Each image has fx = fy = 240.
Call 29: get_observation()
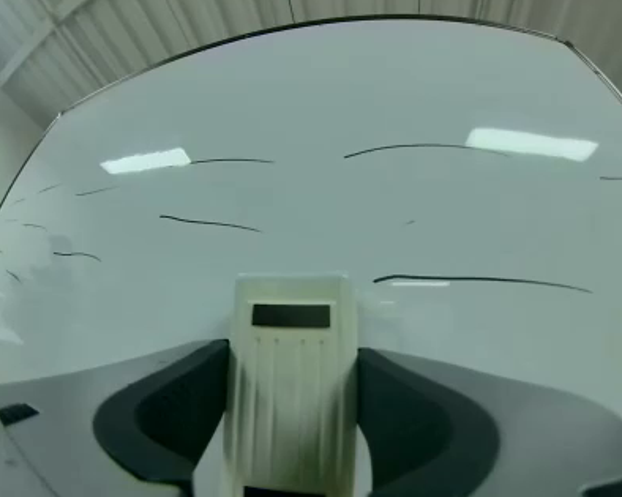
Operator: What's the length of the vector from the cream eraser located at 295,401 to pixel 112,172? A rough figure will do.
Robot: about 29 centimetres
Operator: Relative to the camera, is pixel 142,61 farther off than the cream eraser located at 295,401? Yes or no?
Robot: yes
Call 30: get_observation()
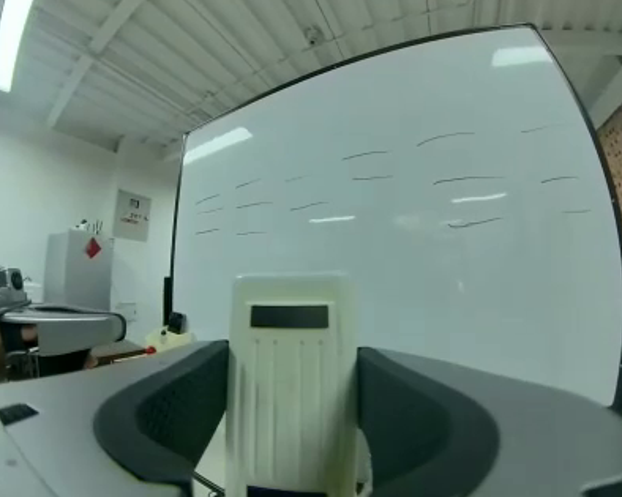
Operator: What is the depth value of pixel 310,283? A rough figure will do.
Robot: about 10 centimetres
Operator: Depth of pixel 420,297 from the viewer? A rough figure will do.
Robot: about 43 centimetres
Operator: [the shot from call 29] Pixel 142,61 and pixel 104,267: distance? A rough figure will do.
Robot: about 201 centimetres
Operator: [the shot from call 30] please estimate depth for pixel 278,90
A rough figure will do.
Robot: about 64 centimetres
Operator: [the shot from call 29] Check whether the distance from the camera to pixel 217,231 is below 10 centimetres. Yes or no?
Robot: no
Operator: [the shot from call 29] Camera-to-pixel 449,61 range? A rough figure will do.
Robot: about 19 centimetres
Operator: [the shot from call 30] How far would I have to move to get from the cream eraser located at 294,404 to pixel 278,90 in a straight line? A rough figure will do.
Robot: about 78 centimetres
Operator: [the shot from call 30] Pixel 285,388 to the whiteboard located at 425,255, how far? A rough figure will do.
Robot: about 42 centimetres
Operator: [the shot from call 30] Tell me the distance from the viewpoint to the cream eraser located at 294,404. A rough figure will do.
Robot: about 8 centimetres
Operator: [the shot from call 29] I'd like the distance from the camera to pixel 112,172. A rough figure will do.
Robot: about 21 centimetres
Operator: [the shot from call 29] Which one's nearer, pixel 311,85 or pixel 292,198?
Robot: pixel 292,198
